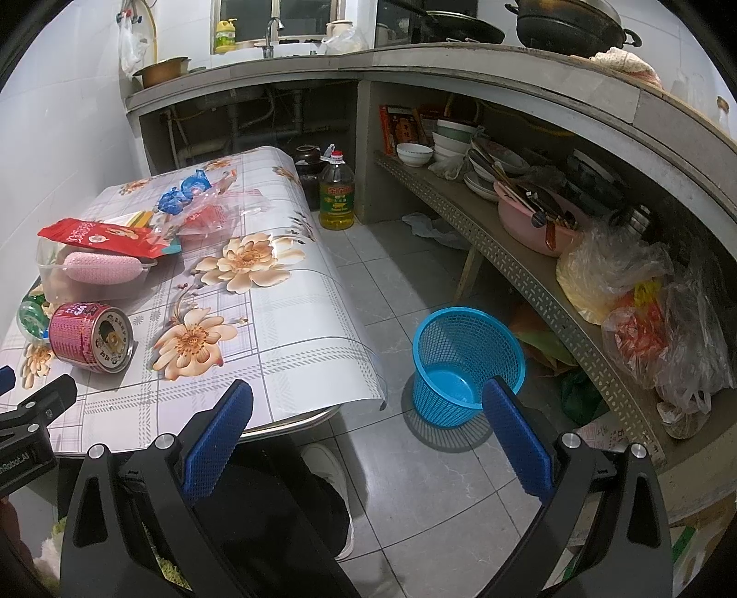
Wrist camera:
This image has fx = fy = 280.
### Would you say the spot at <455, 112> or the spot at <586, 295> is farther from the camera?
The spot at <455, 112>.

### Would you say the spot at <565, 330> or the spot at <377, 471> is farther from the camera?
The spot at <377, 471>.

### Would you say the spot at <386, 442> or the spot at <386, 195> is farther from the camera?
The spot at <386, 195>.

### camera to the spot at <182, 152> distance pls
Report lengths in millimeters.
About 1208 mm.

